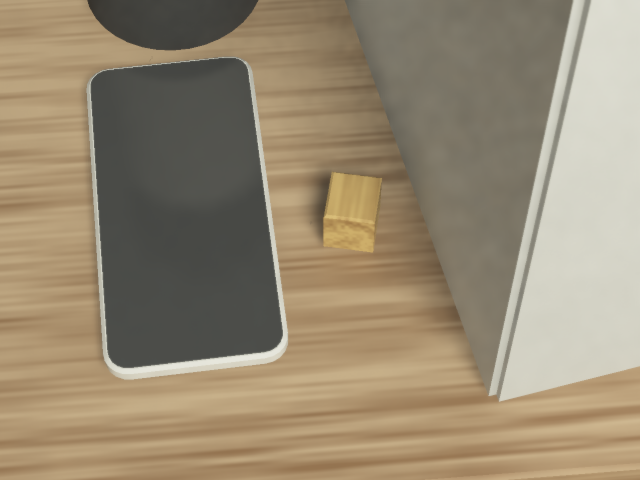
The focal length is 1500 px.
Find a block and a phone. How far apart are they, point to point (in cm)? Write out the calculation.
Block: at (352, 211), depth ≈ 64.1 cm
Phone: at (183, 220), depth ≈ 66.0 cm
Offset across the image ≈ 7.4 cm
Depth offset = 66.0 - 64.1 = 1.9 cm
Straight-line distance = √(offset across the image² + depth offset²) = √(7.4² + 1.9²) = 7.6 cm
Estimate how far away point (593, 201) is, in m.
0.501
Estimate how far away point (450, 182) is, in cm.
60.3
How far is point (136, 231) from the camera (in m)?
0.657
